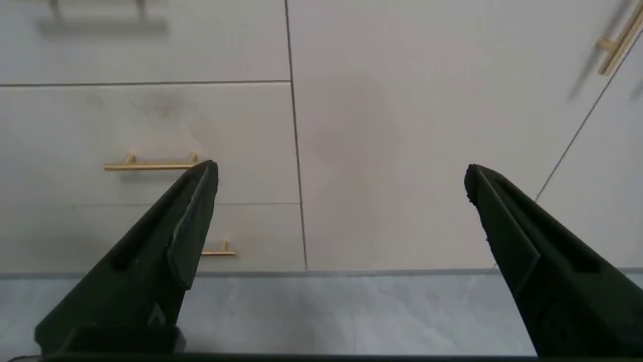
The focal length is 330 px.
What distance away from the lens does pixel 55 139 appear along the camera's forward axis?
509 millimetres

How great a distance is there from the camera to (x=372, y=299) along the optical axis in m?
0.793

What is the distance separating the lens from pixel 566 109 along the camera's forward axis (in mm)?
459

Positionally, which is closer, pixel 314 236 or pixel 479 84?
pixel 479 84

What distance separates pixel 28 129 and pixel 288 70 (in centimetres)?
41.4

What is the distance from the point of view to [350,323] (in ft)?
2.495

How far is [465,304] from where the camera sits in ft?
2.546

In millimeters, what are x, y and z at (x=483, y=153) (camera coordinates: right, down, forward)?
(263, -42, 523)

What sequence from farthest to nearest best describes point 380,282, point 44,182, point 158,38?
point 380,282
point 44,182
point 158,38

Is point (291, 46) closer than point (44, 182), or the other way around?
point (291, 46)

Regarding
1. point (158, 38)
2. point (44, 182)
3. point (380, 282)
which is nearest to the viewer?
point (158, 38)

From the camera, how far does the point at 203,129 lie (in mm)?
492

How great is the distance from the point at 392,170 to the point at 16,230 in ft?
2.656

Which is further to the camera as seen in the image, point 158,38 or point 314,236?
point 314,236

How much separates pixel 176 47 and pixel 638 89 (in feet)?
1.991

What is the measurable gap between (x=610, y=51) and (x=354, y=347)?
0.680 m

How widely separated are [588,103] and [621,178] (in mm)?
199

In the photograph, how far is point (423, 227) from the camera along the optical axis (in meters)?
0.667

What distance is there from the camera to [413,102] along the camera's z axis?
45.8cm

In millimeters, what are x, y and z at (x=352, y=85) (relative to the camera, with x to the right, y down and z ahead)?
(43, -126, 441)

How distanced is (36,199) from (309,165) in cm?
53.9

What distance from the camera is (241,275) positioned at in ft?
2.758

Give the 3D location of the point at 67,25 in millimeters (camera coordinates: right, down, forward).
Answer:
(-298, -182, 385)
